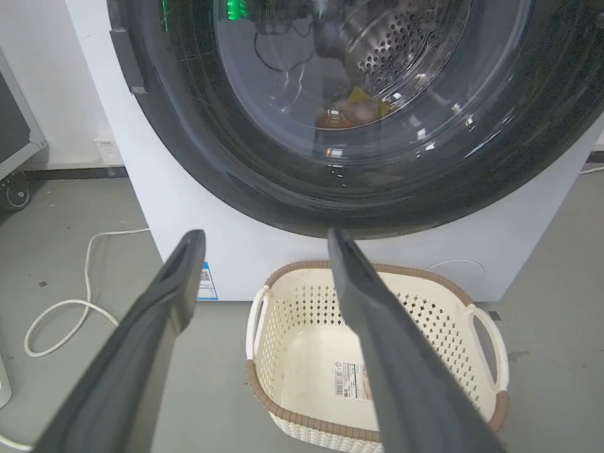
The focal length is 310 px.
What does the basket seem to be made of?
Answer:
Perforated plastic
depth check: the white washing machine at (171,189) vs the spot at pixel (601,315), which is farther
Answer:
The spot at pixel (601,315).
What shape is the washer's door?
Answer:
The washer's door is round.
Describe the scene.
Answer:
A white front-loading washing machine with a dark-rimmed door stands on a grey floor. A cream basket with brown trim sits in front of it, with a label inside. Two dark gripper fingers reach in from the bottom, and a white cable lies on the floor to the left.
